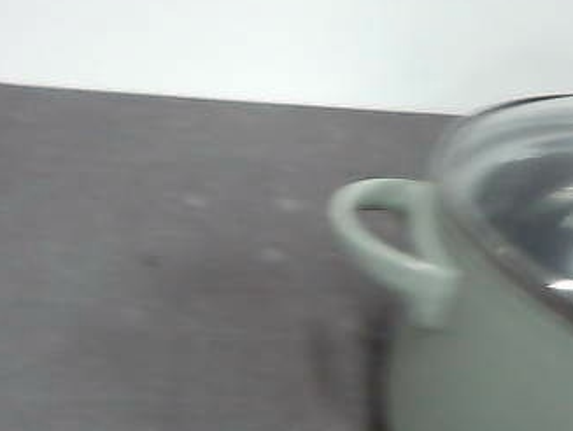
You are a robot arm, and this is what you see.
Operator: Measure how far the grey table seen at (7, 333) and the point at (179, 177) are from each other. [metres] Return JSON.
Robot: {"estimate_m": 0.217}
Operator: distance camera the point at (396, 368)
[metres] Return JSON.
Robot: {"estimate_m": 0.324}
Operator: Do you think the grey table seen at (7, 333) or the point at (445, 193) is closer to the camera? Return JSON.
Robot: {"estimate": "point at (445, 193)"}
Operator: What distance separates the point at (330, 195) from the camera, in metres? Return JSON.
Robot: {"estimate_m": 0.601}
Operator: Camera-to-point at (360, 155) range, in metres? Return JSON.
Robot: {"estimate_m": 0.677}
Operator: the depth at the point at (321, 339), in metres? Return JSON.
Robot: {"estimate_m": 0.438}
Operator: Could you work out the distance between the point at (445, 193) and the point at (321, 339), in metres? Return JSON.
Robot: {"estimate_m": 0.172}
